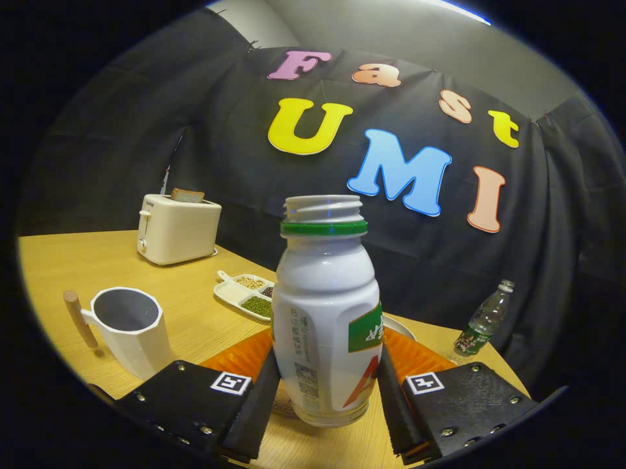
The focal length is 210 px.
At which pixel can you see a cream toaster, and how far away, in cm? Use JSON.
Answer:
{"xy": [178, 228], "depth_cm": 47.6}

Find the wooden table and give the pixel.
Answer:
(105, 260)

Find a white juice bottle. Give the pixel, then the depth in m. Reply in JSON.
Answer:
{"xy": [325, 306], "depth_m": 0.080}

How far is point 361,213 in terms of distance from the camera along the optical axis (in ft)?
2.329

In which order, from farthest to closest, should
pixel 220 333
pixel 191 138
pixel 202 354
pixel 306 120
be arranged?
pixel 191 138 → pixel 306 120 → pixel 220 333 → pixel 202 354

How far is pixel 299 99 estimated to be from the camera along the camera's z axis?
0.772m

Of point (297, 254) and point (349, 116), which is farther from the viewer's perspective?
point (349, 116)

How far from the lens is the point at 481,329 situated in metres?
0.236

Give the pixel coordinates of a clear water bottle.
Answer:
(487, 318)

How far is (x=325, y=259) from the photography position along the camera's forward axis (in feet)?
0.283

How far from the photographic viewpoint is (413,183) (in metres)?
0.668

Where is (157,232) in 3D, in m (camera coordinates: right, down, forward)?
(-0.383, -0.010, 0.424)

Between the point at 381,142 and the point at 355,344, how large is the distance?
2.598ft

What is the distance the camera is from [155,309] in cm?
15.6

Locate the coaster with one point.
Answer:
(283, 407)

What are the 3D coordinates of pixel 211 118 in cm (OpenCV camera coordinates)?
(-55.1, -70.2, 88.0)

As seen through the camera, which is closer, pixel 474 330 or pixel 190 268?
pixel 474 330

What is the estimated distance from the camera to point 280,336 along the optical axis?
0.306 feet

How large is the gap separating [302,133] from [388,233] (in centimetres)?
55.4

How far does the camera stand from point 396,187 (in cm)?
68.2

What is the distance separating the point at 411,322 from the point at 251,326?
1.329 ft

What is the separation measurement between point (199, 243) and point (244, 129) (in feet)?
2.060

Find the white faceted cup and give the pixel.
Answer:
[128, 329]
